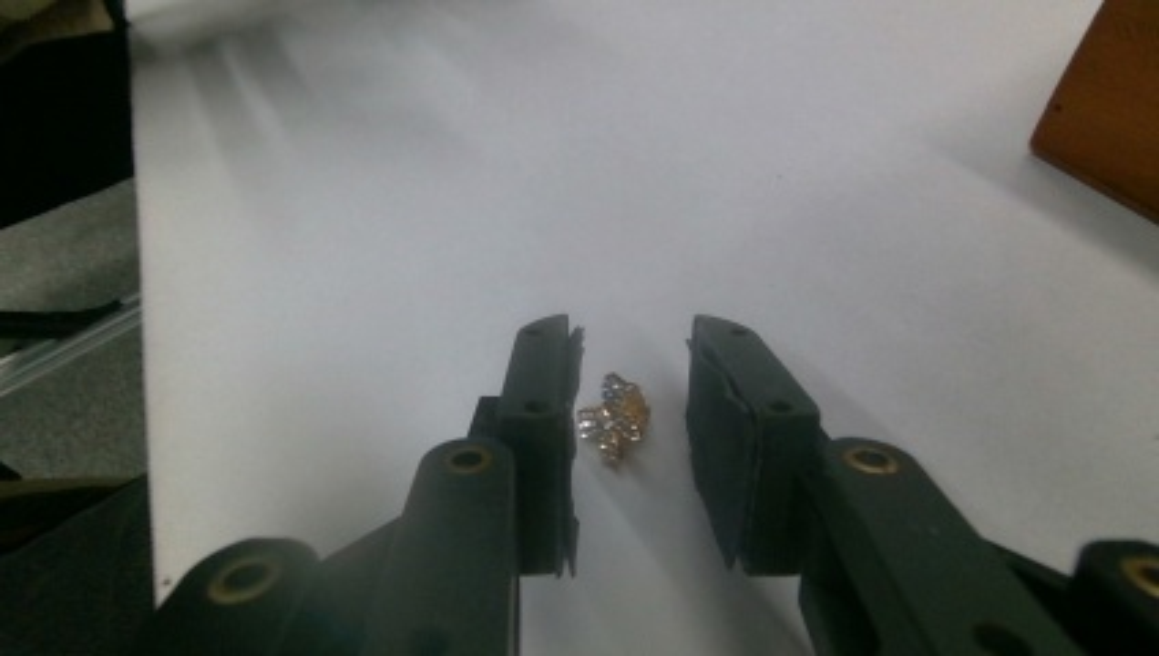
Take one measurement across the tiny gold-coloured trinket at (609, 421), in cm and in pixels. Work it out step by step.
Real size ~ 1.4 cm
Edge pixels: (592, 439), (640, 391)
Apparent size = sqrt((640 - 592)**2 + (439 - 391)**2) = 68 px
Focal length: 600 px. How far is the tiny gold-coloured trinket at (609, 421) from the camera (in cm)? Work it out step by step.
Depth = focal length * real size / apparent size = 600 * 1.4 / 68 = 12.4 cm
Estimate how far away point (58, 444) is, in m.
1.064
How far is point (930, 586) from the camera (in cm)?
5.0
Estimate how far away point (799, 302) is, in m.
0.131
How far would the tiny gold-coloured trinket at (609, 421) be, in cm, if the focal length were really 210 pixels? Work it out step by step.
Depth = focal length * real size / apparent size = 210 * 1.4 / 68 = 4.3 cm
